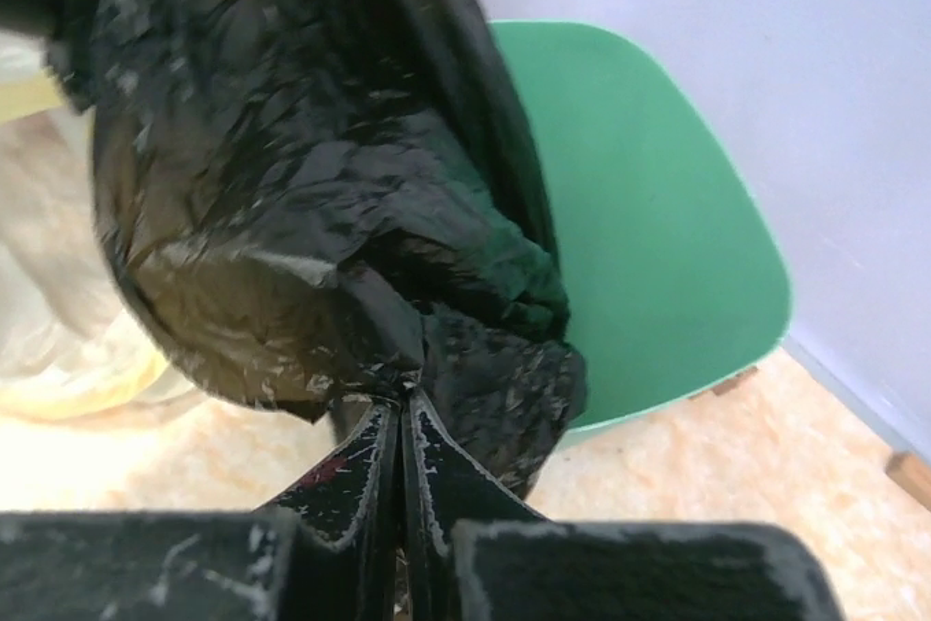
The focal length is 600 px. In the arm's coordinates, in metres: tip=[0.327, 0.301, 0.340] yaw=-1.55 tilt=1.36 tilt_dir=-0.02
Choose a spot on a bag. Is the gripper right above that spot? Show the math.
Bag: at (325, 228)
Where the gripper would land: (401, 399)
Offset right in the image ≈ -0.022 m
Offset up in the image ≈ 0.041 m
Image right, in the arm's axes = (cos(yaw), sin(yaw)) = (cos(-1.55), sin(-1.55)) = (0.021, -1.000)
Image up, in the arm's axes = (-sin(yaw), cos(yaw)) = (1.000, 0.021)
Move = offset right × image right + offset up × image up = -0.022 × (0.021, -1.000) + 0.041 × (1.000, 0.021) = (0.041, 0.023) m
New position = tip + move = (0.327, 0.301) + (0.041, 0.023) = (0.368, 0.324) m
Distance to move = √(0.041² + 0.023²) = 0.047 m
Lined up (within 0.02 m)? 0.047 ≥ 0.02, so no
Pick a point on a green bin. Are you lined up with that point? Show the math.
Green bin: at (672, 265)
Where the gripper would land: (401, 399)
Offset right in the image ≈ 0.169 m
Offset up in the image ≈ 0.130 m
Image right, in the arm's axes = (cos(yaw), sin(yaw)) = (cos(-1.55), sin(-1.55)) = (0.021, -1.000)
Image up, in the arm's axes = (-sin(yaw), cos(yaw)) = (1.000, 0.021)
Move = offset right × image right + offset up × image up = 0.169 × (0.021, -1.000) + 0.130 × (1.000, 0.021) = (0.134, -0.166) m
New position = tip + move = (0.327, 0.301) + (0.134, -0.166) = (0.461, 0.135) m
Distance to move = √(0.134² + (-0.166)²) = 0.213 m
Lined up (within 0.02 m)? 0.213 ≥ 0.02, so no
